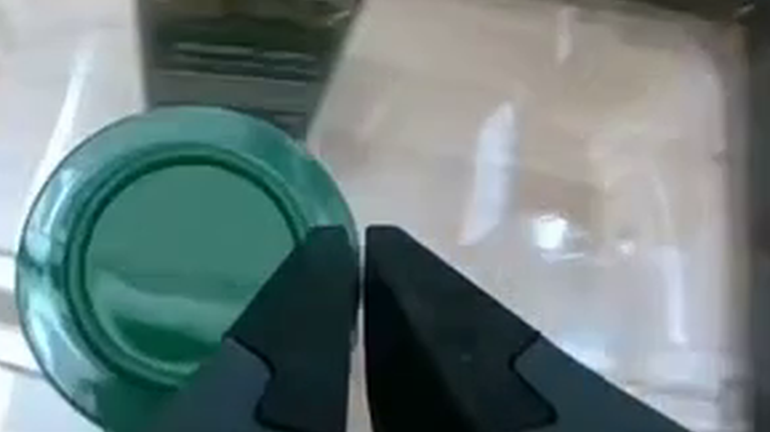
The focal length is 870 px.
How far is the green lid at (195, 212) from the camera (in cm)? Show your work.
Actual size ≈ 4.2 cm
Endpoints: (34, 350), (283, 137)
Size in the image = √((283 - 34)² + (350 - 137)²) = 328 px
Distance = focal length × actual size / size in the image = 870 × 4.2 / 328 = 11.1 cm
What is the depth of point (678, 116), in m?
0.251
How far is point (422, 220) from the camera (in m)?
0.234
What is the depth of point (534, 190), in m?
0.239
